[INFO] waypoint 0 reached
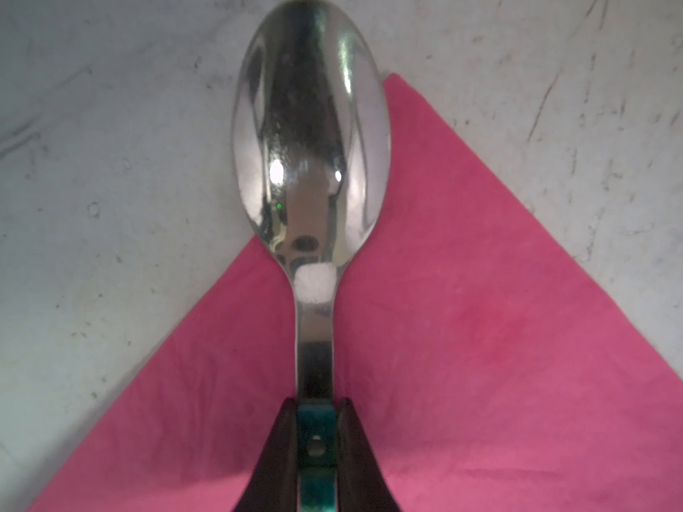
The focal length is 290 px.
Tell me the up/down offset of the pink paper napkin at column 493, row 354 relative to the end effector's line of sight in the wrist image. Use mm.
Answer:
up by 17mm
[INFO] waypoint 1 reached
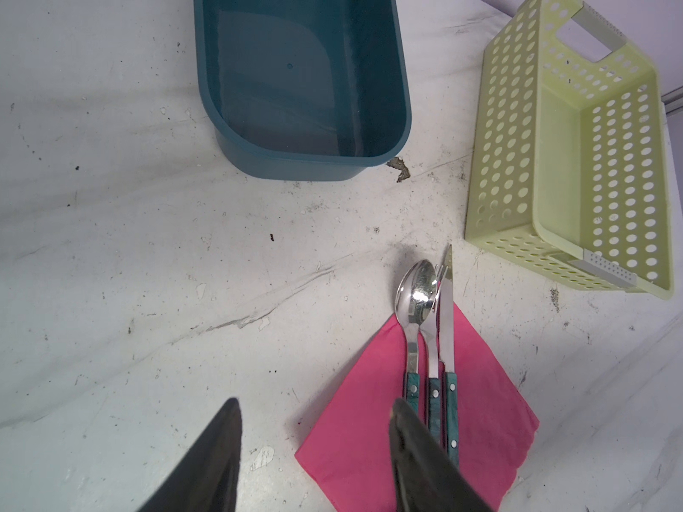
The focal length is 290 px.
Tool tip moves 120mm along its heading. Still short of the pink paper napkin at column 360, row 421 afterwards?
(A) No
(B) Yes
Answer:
A
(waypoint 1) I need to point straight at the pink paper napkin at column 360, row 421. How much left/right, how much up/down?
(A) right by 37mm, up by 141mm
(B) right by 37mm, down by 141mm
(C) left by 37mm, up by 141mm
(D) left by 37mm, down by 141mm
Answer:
B
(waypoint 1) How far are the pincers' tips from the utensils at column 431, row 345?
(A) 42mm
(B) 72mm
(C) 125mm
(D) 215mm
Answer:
D
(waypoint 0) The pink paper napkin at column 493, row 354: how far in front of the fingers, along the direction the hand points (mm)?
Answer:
9mm
